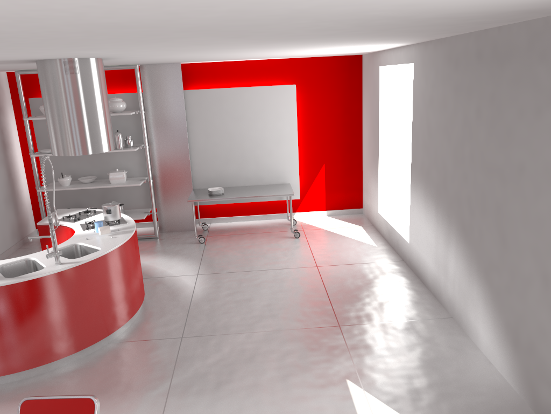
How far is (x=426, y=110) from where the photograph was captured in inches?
195

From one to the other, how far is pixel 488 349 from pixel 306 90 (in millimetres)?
4921

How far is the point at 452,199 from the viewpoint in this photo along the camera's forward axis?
446 cm

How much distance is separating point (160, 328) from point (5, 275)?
1466 mm

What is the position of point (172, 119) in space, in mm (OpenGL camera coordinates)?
(-1563, 1318, -7240)

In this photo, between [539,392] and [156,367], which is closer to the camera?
[539,392]

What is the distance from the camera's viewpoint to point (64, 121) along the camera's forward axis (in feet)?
15.7

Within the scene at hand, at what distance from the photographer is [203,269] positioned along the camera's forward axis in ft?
20.1

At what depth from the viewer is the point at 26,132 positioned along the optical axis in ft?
22.7

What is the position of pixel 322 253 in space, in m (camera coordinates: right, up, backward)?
(0.64, -0.62, -6.47)

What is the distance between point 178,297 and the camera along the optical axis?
5.34 m

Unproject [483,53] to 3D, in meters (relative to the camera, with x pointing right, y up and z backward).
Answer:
(1.61, 1.19, -3.70)

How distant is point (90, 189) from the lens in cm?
751

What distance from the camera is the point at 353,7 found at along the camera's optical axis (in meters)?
2.07

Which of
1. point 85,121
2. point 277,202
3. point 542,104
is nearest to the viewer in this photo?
point 542,104

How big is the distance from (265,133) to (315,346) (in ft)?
13.2

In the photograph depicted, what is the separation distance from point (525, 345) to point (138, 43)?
345cm

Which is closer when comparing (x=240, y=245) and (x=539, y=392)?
(x=539, y=392)

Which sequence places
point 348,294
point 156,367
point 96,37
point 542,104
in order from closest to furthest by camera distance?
point 96,37 < point 542,104 < point 156,367 < point 348,294

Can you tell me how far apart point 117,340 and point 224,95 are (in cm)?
410

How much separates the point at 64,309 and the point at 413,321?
3.17 meters

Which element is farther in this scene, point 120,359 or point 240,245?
point 240,245

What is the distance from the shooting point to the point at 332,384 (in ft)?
12.2
